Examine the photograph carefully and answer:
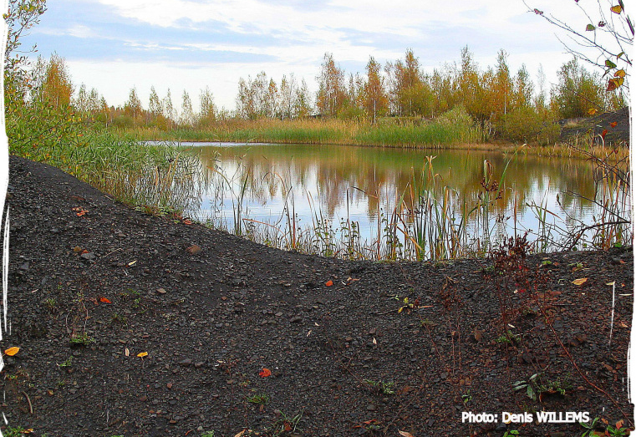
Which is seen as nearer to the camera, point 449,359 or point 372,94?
point 449,359

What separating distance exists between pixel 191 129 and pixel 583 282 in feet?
82.1

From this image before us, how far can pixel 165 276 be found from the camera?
4.01 metres

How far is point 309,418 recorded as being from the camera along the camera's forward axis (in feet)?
8.55

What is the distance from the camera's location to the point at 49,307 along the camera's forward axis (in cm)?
339

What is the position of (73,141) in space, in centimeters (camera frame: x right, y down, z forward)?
(-362, -114, 739)

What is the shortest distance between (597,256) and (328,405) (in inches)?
90.6

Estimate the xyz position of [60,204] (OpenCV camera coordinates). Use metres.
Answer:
(-2.39, -0.13, 4.61)

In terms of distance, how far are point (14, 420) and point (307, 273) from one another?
235cm

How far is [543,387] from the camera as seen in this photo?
2378mm

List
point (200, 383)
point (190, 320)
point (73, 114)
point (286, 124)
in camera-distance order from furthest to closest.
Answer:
1. point (286, 124)
2. point (73, 114)
3. point (190, 320)
4. point (200, 383)

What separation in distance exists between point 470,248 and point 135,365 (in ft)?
12.3

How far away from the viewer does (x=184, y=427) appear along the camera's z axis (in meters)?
2.57

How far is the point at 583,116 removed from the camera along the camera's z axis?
21.7m

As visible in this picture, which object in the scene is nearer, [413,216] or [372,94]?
[413,216]

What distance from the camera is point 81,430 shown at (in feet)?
8.34

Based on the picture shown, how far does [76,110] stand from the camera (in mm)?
7986

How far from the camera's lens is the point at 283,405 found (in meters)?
2.71

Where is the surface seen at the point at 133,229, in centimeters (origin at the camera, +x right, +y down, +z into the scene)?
(-170, 10, 458)

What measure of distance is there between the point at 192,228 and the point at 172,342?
6.05 ft

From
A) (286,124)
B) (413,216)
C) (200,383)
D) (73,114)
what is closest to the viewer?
(200,383)

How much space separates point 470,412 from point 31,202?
13.4 feet
